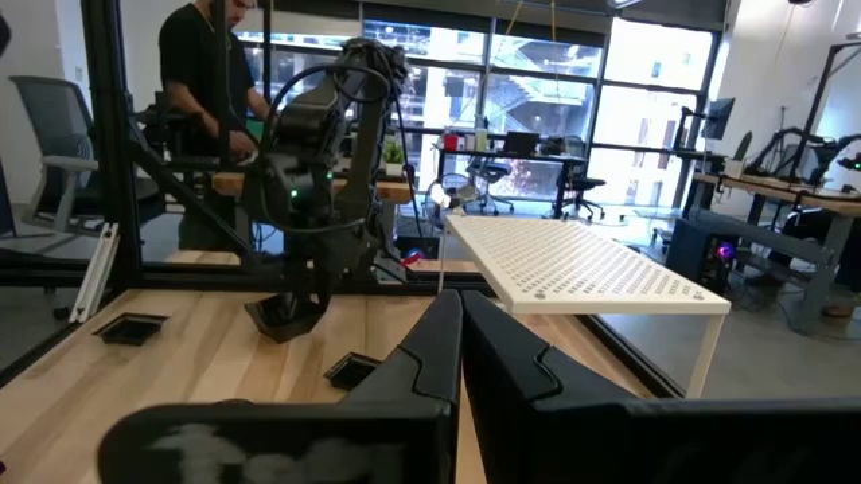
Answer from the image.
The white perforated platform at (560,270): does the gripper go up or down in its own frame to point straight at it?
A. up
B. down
B

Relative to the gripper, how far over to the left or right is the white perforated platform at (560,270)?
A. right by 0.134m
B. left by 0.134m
A

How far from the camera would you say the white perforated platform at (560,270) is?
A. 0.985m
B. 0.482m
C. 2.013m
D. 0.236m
B

